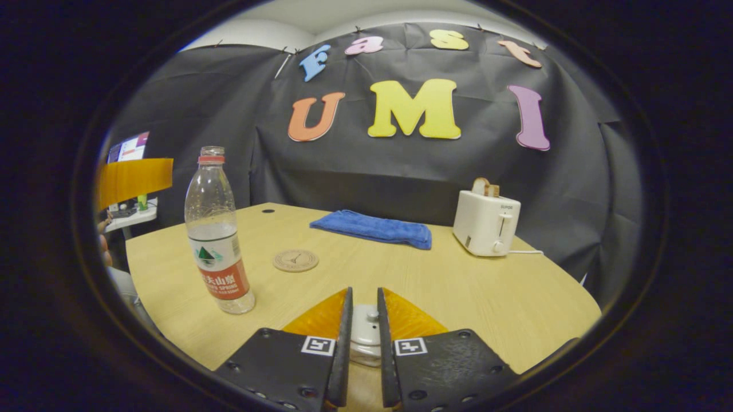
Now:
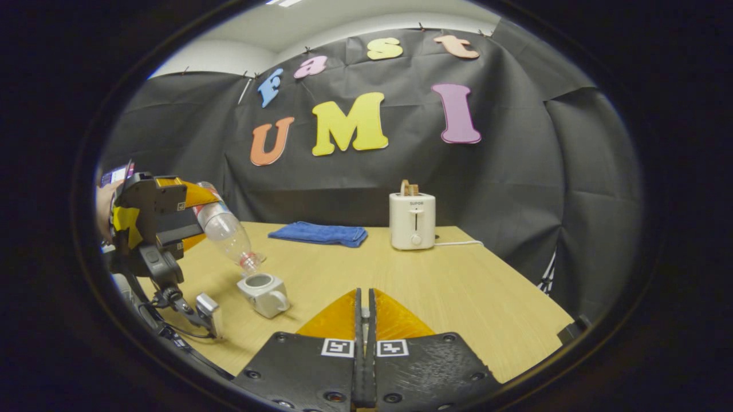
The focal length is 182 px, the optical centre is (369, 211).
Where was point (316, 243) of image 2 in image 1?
[376, 240]
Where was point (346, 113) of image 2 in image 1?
[412, 95]
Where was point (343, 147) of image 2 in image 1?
[408, 132]
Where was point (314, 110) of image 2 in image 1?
[372, 87]
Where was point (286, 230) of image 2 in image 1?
[333, 220]
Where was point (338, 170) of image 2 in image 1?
[398, 156]
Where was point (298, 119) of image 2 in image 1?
[350, 95]
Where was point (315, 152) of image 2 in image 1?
[371, 132]
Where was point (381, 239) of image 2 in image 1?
[448, 240]
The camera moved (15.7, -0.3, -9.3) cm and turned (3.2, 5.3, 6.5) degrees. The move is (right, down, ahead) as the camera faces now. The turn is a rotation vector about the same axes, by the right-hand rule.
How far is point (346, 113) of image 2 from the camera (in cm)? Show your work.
In image 1: (412, 95)
Lens distortion: too large to triangulate
Depth ≈ 69.0 cm
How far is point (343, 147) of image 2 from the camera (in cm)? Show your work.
In image 1: (408, 132)
Lens distortion: too large to triangulate
Depth ≈ 71.8 cm
